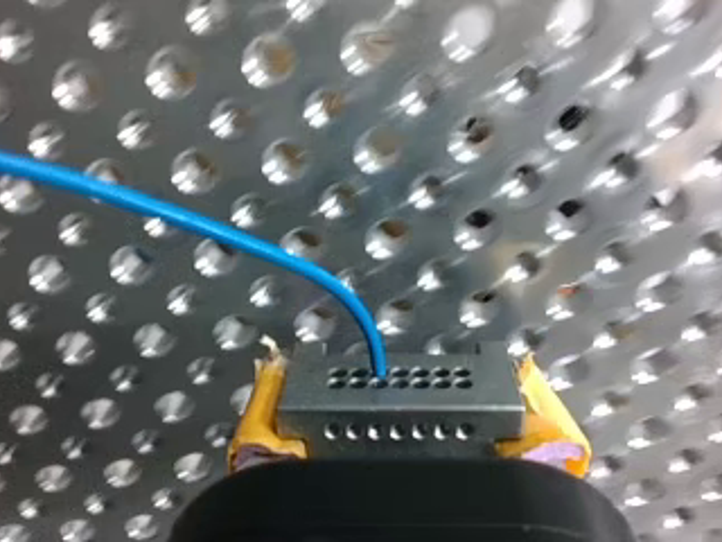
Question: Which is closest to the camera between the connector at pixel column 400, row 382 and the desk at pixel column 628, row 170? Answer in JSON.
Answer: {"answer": "connector"}

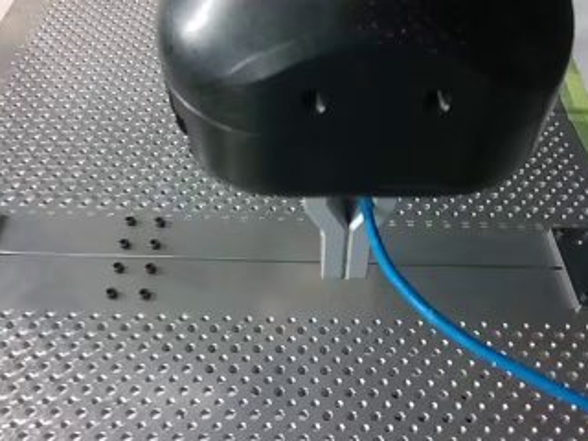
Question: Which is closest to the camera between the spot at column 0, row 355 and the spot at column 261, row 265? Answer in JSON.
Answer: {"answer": "spot at column 0, row 355"}

